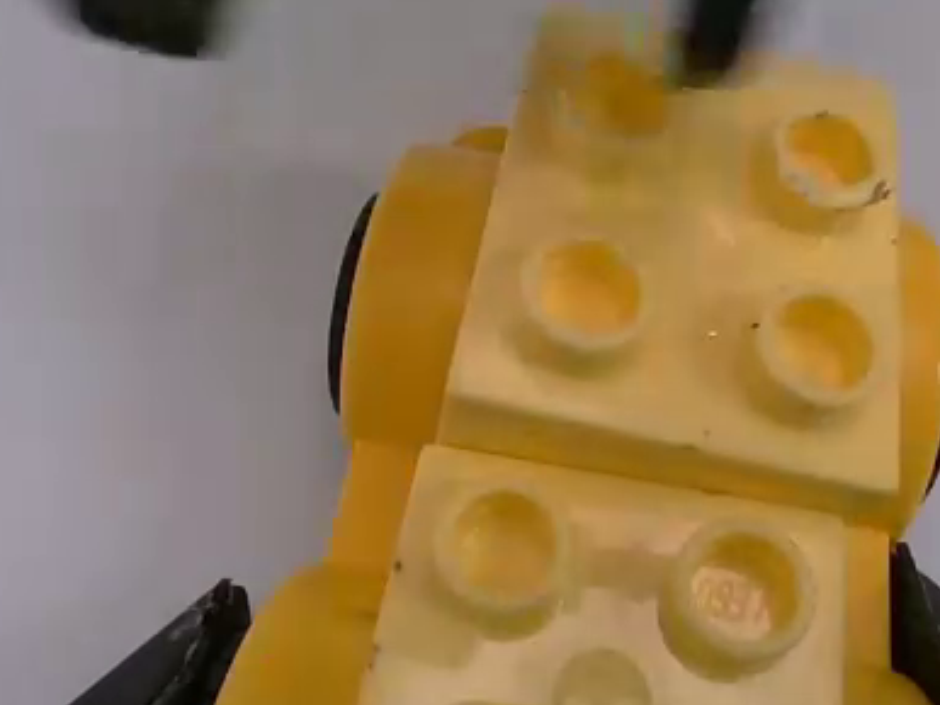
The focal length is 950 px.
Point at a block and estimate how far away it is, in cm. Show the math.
Location: (601, 686)
Endpoints: (372, 657), (841, 667)
Size in pixels = sqrt((841 - 372)^2 + (667 - 657)^2) = 469 px
Physical size ≈ 3.1 cm
Depth = focal length * physical size / size in pixels = 950 * 3.1 / 469 = 6.3 cm
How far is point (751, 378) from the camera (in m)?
0.069
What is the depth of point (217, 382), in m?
0.117
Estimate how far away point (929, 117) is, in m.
0.142
